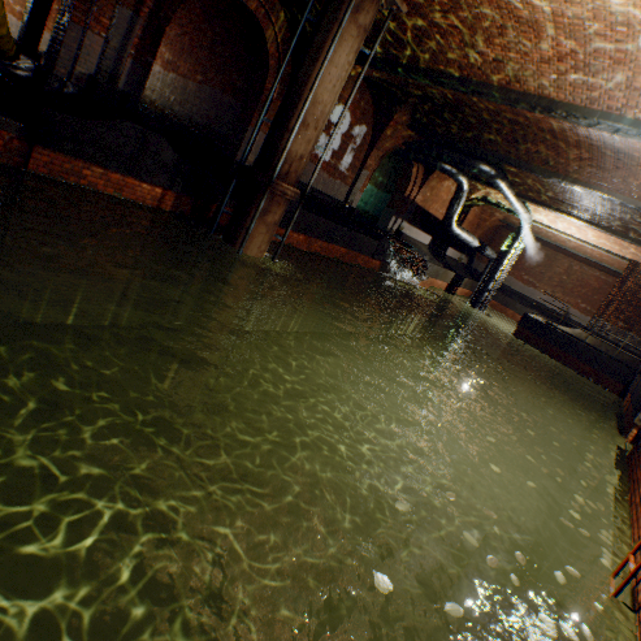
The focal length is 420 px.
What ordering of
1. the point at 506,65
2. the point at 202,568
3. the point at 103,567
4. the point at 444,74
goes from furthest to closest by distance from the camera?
the point at 444,74 → the point at 506,65 → the point at 202,568 → the point at 103,567

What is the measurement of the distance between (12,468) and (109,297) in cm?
397

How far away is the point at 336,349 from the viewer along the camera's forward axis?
17214 millimetres

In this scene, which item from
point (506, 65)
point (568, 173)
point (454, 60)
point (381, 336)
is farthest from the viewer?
point (381, 336)

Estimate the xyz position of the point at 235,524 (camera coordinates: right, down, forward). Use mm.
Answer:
(-1569, 3788, 8066)

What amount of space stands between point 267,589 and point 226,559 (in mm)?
817

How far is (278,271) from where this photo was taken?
13104 millimetres

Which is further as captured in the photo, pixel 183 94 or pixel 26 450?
pixel 183 94

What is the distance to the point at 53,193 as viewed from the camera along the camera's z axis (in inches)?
301

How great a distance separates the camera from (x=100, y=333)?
9715mm

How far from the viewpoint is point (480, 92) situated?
9032mm

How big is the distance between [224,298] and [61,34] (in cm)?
632

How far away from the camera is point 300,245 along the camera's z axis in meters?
13.2

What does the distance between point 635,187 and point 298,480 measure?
11.5 metres

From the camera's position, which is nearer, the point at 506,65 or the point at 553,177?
the point at 506,65

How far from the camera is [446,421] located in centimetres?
1769

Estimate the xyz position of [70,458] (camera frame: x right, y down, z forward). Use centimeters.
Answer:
(-434, 237, 751)

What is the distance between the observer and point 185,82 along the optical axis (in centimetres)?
1535

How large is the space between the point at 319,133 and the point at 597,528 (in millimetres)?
8899

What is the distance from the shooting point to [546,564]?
9.03 meters

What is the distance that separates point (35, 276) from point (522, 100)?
10.5 meters

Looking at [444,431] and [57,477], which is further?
[444,431]

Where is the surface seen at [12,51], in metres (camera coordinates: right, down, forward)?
(-6.31, -5.53, 8.36)
